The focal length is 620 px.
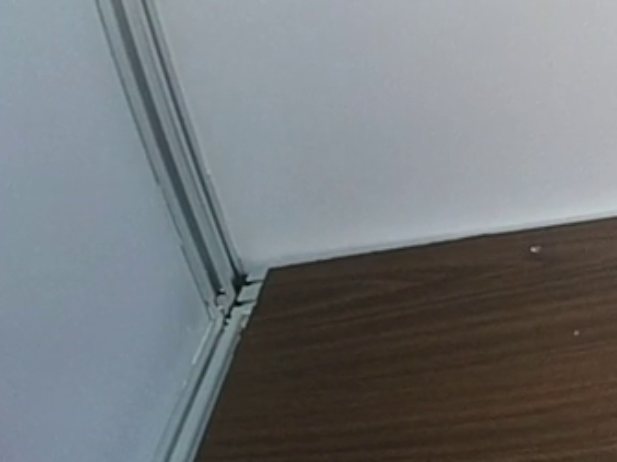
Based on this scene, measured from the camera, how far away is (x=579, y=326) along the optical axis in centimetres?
31.9

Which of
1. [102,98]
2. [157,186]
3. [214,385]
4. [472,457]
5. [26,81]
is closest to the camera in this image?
[472,457]

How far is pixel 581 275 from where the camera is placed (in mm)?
361

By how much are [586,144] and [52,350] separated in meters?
0.383

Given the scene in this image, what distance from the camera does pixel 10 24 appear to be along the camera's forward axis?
1.033 ft

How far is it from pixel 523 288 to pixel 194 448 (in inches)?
8.63

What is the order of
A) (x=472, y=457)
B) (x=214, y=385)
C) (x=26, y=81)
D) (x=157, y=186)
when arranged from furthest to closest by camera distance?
(x=157, y=186) → (x=214, y=385) → (x=26, y=81) → (x=472, y=457)

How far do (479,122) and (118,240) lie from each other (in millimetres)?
265

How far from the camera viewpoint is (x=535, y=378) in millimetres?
294

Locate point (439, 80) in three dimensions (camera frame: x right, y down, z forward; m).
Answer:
(0.091, -0.109, 0.427)

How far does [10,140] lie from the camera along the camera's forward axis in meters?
0.308

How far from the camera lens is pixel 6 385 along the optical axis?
0.274 m

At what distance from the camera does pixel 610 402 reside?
0.263 metres

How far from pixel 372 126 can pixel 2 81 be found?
0.259m

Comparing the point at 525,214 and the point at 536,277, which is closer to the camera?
the point at 536,277

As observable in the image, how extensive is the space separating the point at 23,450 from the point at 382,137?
320 millimetres

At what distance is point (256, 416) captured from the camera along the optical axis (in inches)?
12.98

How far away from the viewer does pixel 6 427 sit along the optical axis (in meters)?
0.264

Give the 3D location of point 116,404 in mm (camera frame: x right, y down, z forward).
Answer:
(-120, 103, 359)

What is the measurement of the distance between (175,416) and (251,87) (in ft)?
0.790

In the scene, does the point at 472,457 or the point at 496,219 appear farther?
the point at 496,219

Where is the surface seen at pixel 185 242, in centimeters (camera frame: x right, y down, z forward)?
(-9.8, 0.8, 48.5)

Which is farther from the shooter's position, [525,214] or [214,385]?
[525,214]
